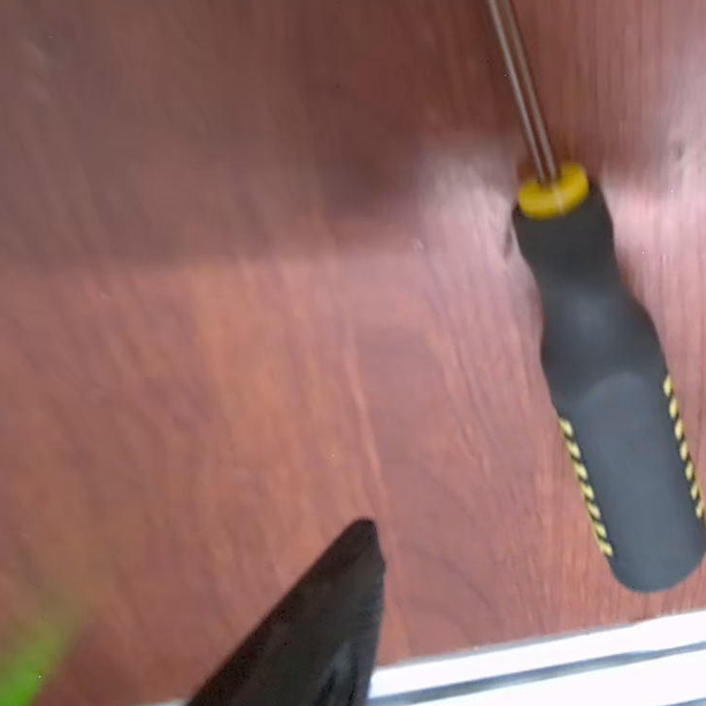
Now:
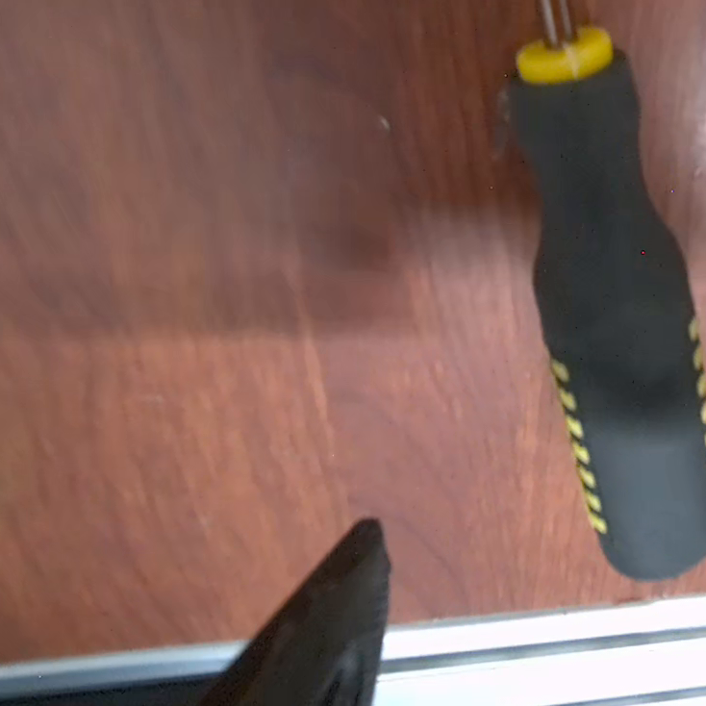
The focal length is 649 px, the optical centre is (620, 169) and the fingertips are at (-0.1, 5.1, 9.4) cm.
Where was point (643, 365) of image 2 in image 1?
[631, 416]
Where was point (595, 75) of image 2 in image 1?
[576, 208]
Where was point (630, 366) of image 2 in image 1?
[621, 418]
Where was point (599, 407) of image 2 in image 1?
[599, 452]
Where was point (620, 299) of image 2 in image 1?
[609, 366]
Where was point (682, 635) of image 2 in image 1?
[692, 648]
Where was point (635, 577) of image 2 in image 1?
[641, 591]
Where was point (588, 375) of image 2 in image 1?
[588, 427]
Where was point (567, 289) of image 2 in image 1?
[567, 361]
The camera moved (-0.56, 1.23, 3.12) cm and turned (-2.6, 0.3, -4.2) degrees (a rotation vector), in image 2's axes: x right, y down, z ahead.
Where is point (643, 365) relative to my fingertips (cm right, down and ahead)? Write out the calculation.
Match in image 1: (631, 416)
Lens distortion: small
Without the rotation = (631, 416) rotated by (2.6, -0.3, 4.2) degrees = (611, 383)
Parallax in x = 611 - 643 = -32 px
Pixels from centre = 611 - 620 = -9 px
Depth = (focal length × move right - pixels from centre × move ahead) / parallax = (649 × (-0.56) - (-9) × 3.12) / (-32) = (-363.44 - (-28.08)) / (-32) = -335.36 / (-32) = 10.5 cm
Right of the camera ≈ 0.4 cm
Down from the camera ≈ 2.9 cm
From the fingertips = (right, down, depth) - fingertips = (0.4, 2.9, 10.5) - (-0.1, 5.1, 9.4) = (0.5, -2.2, 1.1) cm
Would closing now pinch that exact spot? no
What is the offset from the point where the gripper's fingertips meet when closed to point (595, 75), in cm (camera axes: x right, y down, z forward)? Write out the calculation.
Match in image 1: (576, 208)
Lens distortion: small, but non-square pixels can throw off triangulation
Depth by eye ≈ 8.8 cm
Right of the camera = (x - centre x) × depth / focal length = (595 - 620) × 8.8 / 649 = -0.3 cm
Down from the camera = (y - centre y) × depth / focal length = (75 - 169) × 8.8 / 649 = -1.3 cm
From the fingertips = (right, down, depth) - fingertips = (-0.3, -1.3, 8.8) - (-0.1, 5.1, 9.4) = (-0.2, -6.4, -0.6) cm
Would closing now pinch that exact spot? no
